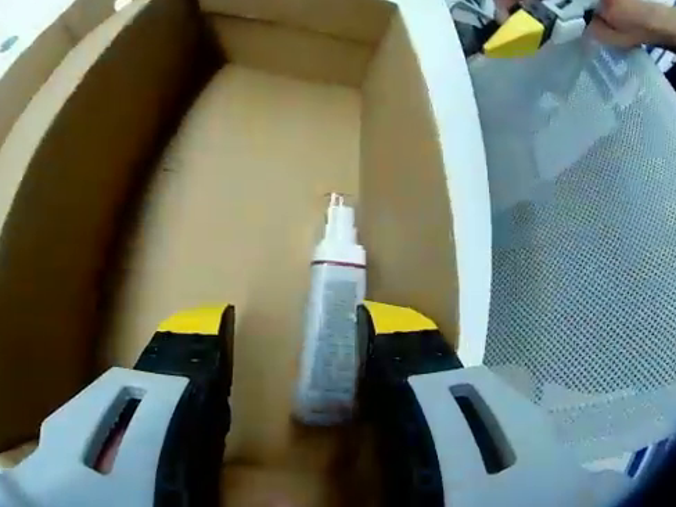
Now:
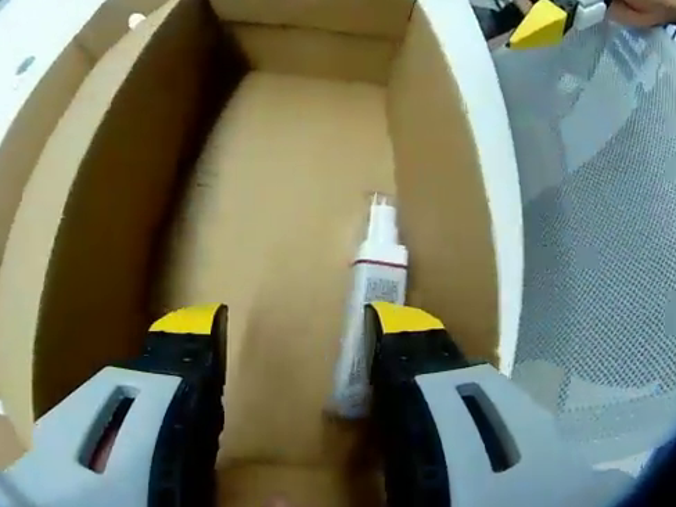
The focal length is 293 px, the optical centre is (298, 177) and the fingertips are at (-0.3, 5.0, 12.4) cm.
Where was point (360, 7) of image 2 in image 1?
[343, 11]
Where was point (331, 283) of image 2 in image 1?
[291, 281]
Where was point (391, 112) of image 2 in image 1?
[363, 115]
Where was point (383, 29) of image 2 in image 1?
[362, 34]
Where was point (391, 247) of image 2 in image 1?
[349, 247]
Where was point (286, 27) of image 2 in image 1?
[267, 23]
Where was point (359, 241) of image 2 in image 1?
[317, 240]
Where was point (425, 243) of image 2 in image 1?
[384, 244]
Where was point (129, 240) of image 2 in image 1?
[92, 218]
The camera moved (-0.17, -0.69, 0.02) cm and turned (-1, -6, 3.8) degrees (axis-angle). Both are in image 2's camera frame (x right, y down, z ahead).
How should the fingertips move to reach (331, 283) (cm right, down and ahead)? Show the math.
In image 1: (291, 281)
Lens distortion: too large to triangulate
Depth ~ 16.3 cm
Right of the camera ~ 1.9 cm
Down from the camera ~ 6.2 cm
From the fingertips = (right, down, depth) - fingertips = (1.9, 6.2, 16.3) - (-0.3, 5.0, 12.4) = (2.2, 1.2, 3.9) cm
Between the fingers? no
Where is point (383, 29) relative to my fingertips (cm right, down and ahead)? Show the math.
In image 1: (362, 34)
Lens distortion: too large to triangulate
Depth ~ 18.6 cm
Right of the camera ~ 6.1 cm
Down from the camera ~ -10.6 cm
From the fingertips = (right, down, depth) - fingertips = (6.1, -10.6, 18.6) - (-0.3, 5.0, 12.4) = (6.4, -15.6, 6.2) cm
Between the fingers? no
